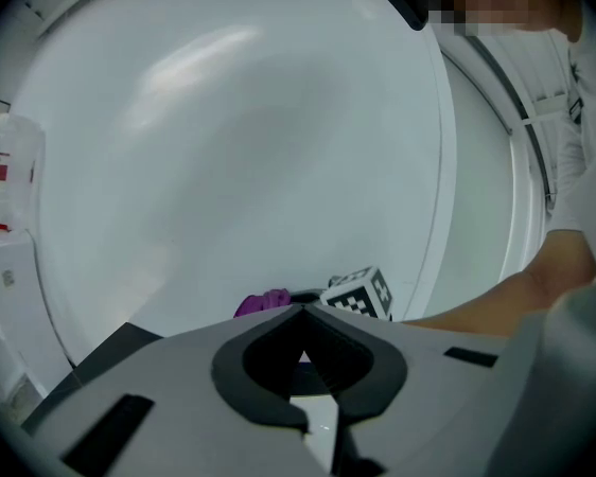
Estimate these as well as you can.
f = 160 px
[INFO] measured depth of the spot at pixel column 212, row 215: 11.7in
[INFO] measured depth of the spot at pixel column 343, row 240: 14.0in
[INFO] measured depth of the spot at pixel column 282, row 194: 12.4in
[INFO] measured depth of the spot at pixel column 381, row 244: 14.8in
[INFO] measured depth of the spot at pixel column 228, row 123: 10.6in
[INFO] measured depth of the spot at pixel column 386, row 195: 14.0in
